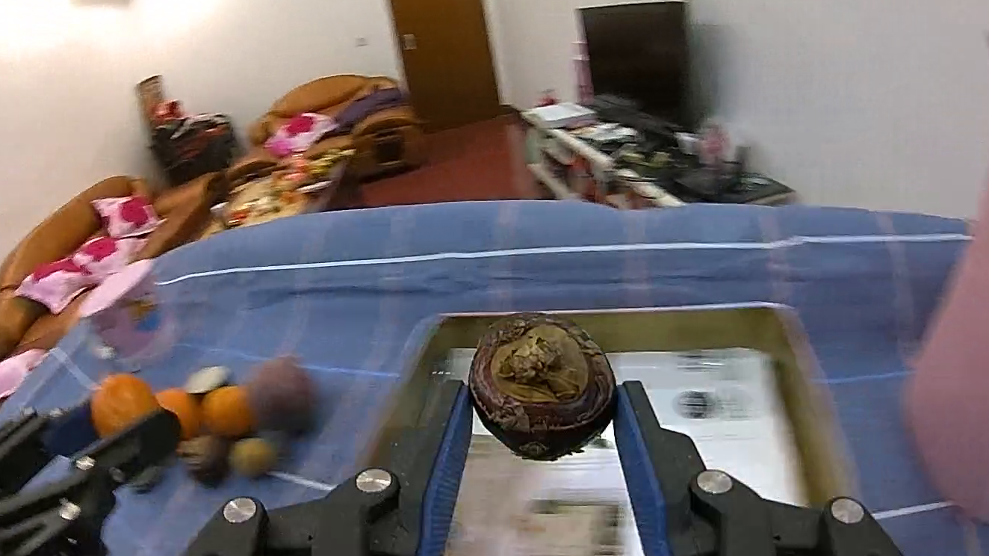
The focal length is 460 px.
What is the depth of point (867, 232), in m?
0.242
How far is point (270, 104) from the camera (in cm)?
353.0
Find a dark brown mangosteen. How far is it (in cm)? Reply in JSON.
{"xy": [541, 385], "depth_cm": 10.8}
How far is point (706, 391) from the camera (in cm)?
23.6
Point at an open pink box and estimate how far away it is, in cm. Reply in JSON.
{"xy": [712, 412], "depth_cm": 22.3}
